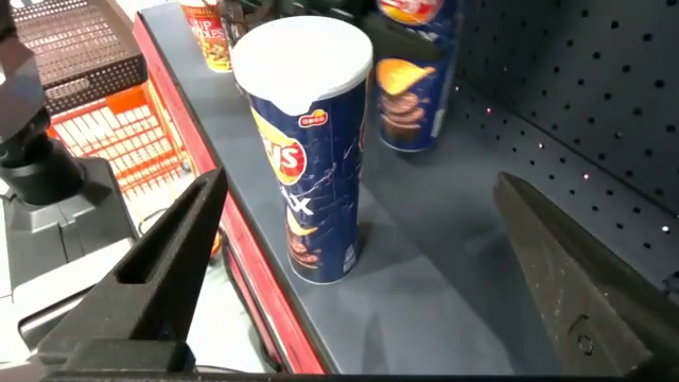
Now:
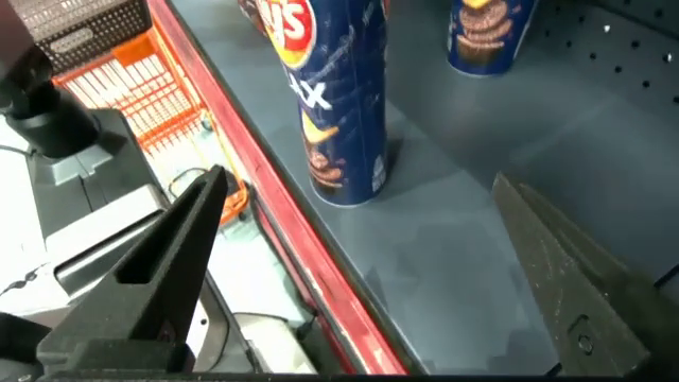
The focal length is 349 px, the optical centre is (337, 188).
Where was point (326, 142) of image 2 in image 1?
[306, 236]
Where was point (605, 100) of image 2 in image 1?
hidden
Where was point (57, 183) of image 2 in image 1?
[34, 230]
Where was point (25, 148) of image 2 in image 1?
[5, 191]
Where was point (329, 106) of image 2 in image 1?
[311, 213]
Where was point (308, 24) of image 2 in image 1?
[300, 161]
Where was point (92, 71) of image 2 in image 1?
[82, 116]
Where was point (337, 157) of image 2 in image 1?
[315, 247]
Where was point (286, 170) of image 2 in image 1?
[267, 243]
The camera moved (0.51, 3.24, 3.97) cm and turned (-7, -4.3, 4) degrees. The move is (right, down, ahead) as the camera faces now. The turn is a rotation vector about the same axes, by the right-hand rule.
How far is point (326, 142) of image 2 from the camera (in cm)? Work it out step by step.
Match in image 1: (306, 236)
Lens distortion: small
Without the rotation = (306, 236) rotated by (7, 4.3, -4) degrees = (334, 194)
Parallax in y = 194 − 142 = 52 px
Pixels from centre = 194 − 188 = 6 px
Depth = (focal length × move down − pixels from centre × move ahead) / parallax = (349 × 3.24 − 6 × 3.97) / 52 = (1130.76 − 23.82) / 52 = 1106.94 / 52 = 21.3 cm
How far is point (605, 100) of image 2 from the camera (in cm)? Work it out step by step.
Match in image 1: hidden, so can't triangulate
Depth by eye ≈ 30.0 cm
